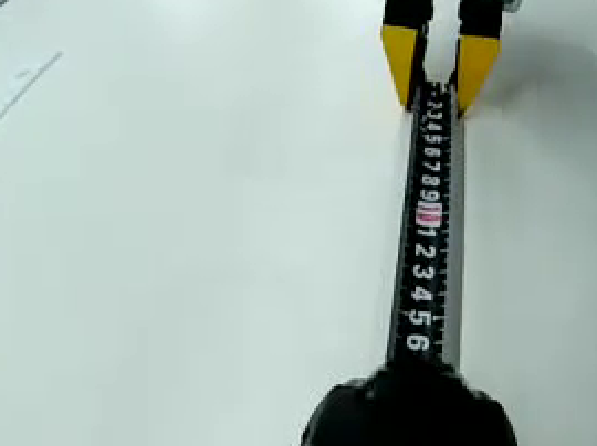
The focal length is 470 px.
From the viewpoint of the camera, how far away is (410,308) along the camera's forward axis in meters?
0.178

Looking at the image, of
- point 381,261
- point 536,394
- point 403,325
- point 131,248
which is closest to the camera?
point 536,394

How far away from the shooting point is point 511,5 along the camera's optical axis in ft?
0.697

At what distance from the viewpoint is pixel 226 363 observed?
18.1 centimetres

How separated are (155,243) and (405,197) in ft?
0.411

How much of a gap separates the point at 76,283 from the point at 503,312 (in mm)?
208

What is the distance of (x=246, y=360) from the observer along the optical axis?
0.589ft

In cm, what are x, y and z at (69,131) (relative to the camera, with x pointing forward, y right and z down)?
(33.9, -18.3, -7.8)

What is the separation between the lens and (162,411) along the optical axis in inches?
6.79

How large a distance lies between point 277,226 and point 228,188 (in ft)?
0.137

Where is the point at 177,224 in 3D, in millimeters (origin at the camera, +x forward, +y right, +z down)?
(239, -63, -1)

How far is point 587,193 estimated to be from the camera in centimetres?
20.4

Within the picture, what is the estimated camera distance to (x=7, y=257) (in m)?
0.260

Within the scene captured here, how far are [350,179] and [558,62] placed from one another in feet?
0.625

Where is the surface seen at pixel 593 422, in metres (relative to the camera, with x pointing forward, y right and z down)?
(0.133, 0.105, 0.070)

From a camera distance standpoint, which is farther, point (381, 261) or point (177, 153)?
point (177, 153)

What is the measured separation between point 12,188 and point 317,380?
283 millimetres

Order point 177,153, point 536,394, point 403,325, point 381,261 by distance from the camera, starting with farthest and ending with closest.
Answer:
point 177,153 > point 381,261 > point 403,325 > point 536,394

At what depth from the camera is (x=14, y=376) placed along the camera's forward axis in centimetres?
20.0

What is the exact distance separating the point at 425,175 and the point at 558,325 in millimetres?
96

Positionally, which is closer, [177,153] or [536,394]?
[536,394]

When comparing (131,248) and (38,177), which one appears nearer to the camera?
(131,248)

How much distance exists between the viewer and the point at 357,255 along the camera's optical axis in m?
0.203
